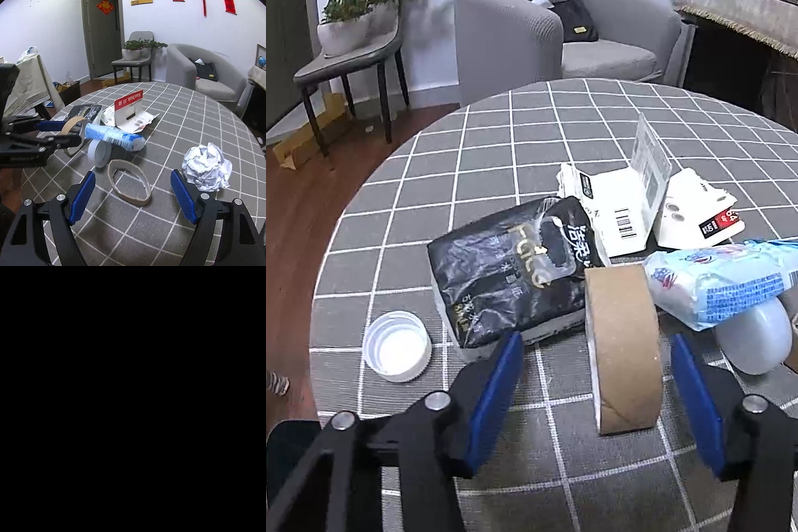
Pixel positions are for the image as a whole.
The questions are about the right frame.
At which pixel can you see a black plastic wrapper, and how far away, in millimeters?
[509,270], 138 millimeters

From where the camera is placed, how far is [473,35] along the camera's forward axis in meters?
0.863

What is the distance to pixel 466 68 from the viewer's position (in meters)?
0.995

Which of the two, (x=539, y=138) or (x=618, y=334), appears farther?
(x=539, y=138)

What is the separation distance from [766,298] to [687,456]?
0.226 ft

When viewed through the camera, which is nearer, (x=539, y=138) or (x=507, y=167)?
(x=507, y=167)

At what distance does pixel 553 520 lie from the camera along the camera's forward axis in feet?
0.317

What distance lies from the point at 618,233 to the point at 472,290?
3.56 inches

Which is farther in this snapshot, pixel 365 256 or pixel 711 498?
pixel 365 256

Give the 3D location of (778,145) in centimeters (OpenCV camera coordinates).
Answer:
(24.6, -12.3, 26.4)

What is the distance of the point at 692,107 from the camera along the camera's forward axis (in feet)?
1.018

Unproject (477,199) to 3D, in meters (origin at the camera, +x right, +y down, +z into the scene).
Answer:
(-0.034, -0.041, 0.209)

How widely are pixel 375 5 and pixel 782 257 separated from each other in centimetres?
148.5

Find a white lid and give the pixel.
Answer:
(397, 345)

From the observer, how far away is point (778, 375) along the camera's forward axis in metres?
0.122

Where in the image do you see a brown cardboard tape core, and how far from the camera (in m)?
(624, 348), 0.099 m

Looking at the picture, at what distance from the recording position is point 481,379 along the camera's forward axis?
0.092 meters

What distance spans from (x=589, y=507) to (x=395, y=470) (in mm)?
74

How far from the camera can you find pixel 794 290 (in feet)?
0.498

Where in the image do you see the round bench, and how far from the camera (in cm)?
(709, 132), 27.2 cm

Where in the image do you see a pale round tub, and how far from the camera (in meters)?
[757,336], 0.106 meters

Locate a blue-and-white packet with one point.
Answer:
(727, 278)

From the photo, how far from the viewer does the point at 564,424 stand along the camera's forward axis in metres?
0.121
